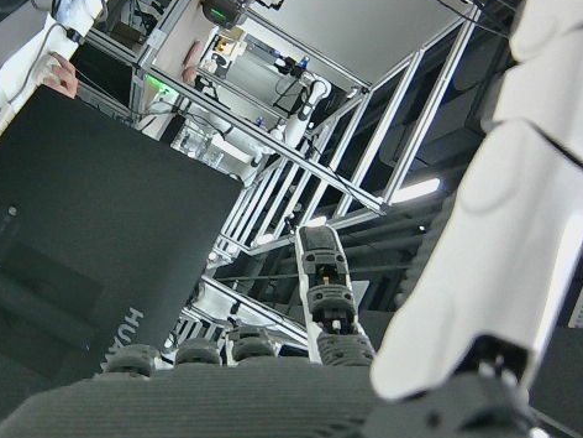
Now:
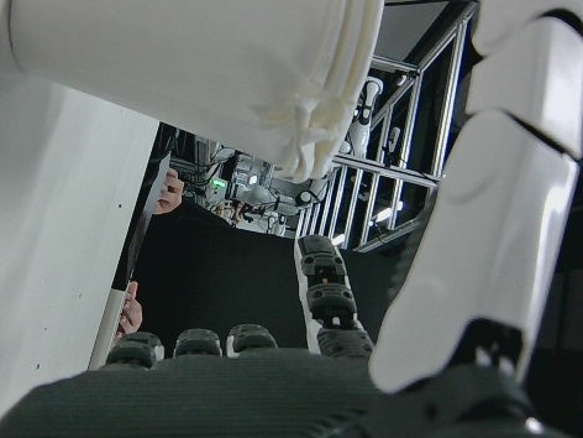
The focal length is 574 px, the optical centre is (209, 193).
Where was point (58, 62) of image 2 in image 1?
out of view
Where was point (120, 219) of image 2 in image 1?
out of view
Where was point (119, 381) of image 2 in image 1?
on the gripper
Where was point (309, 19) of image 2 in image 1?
out of view
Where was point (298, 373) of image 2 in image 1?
on the gripper
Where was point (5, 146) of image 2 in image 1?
out of view
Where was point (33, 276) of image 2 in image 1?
out of view
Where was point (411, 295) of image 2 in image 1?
on the gripper
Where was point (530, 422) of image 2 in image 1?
on the gripper
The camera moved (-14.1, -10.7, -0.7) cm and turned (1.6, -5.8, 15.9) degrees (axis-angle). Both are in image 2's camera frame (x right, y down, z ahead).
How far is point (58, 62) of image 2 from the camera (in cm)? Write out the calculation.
In image 1: out of view, so can't triangulate
Estimated depth ≈ 20.2 cm
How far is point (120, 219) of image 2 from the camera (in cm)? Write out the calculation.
In image 1: out of view, so can't triangulate
Estimated depth ≈ 49.6 cm
